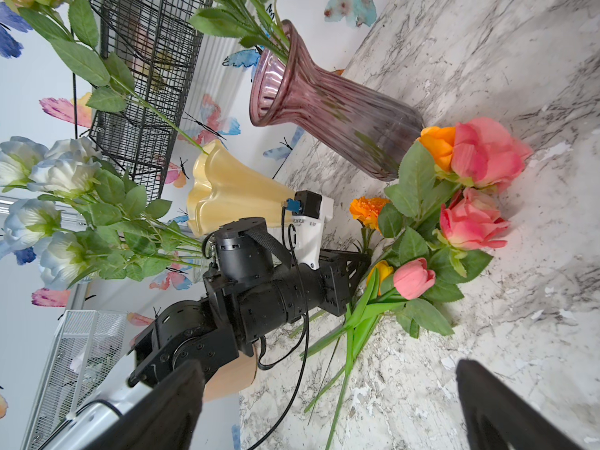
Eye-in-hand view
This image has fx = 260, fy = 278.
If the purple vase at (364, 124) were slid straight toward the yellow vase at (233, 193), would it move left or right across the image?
left
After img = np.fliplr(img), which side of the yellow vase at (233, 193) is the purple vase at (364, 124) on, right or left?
left
